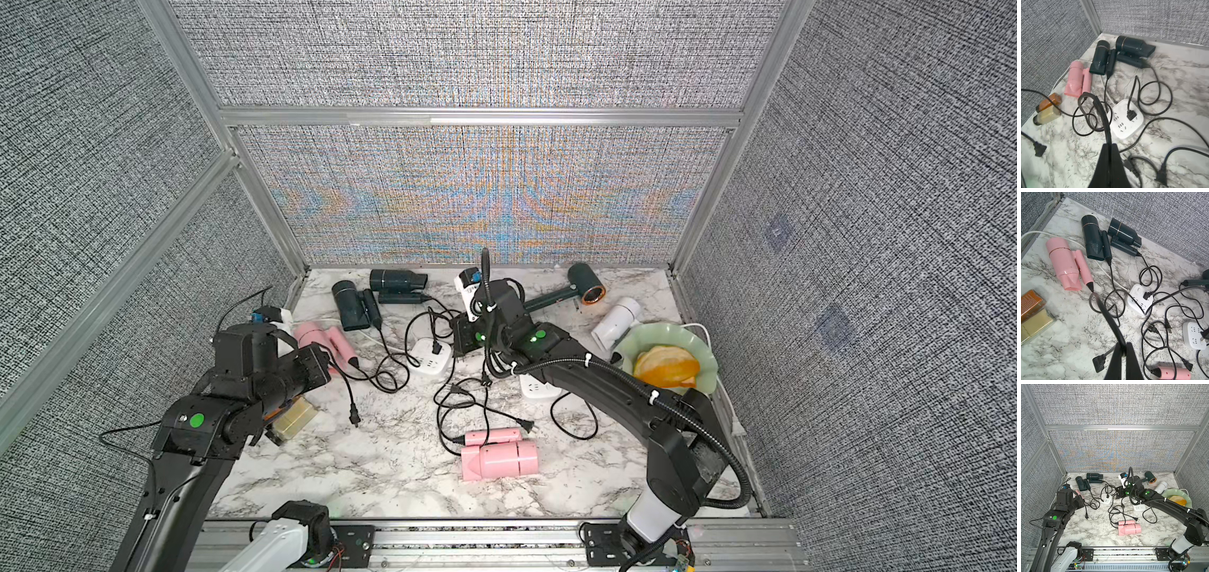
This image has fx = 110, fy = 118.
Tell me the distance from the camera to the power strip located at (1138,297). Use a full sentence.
From the lens, the power strip located at (1138,297) is about 38.8 centimetres away.
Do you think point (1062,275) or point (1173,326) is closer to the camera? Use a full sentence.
Between point (1173,326) and point (1062,275), the nearer to the camera turns out to be point (1062,275).
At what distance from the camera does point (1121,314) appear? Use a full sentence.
The camera's distance to point (1121,314) comes out to 37.4 centimetres.
